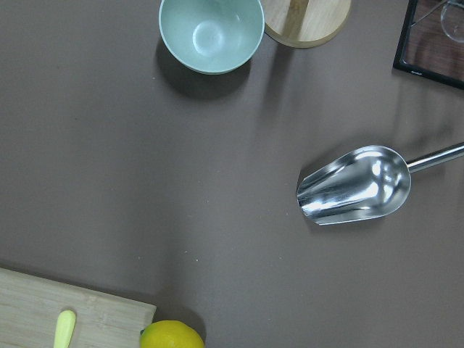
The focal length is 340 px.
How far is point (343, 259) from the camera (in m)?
0.486
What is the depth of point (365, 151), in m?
0.458
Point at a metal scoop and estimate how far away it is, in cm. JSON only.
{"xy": [365, 185], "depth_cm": 46.4}
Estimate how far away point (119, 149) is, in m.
0.466
